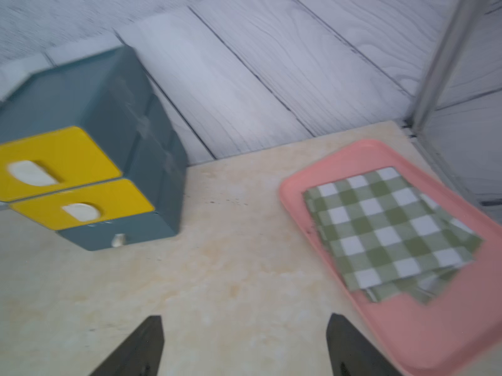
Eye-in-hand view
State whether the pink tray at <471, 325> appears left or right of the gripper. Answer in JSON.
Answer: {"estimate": "right"}
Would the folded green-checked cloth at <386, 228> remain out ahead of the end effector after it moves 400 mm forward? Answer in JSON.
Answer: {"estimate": false}
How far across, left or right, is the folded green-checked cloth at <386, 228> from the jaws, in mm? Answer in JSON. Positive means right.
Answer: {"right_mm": 195}
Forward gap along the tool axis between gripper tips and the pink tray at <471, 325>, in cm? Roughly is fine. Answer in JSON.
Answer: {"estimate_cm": 8}
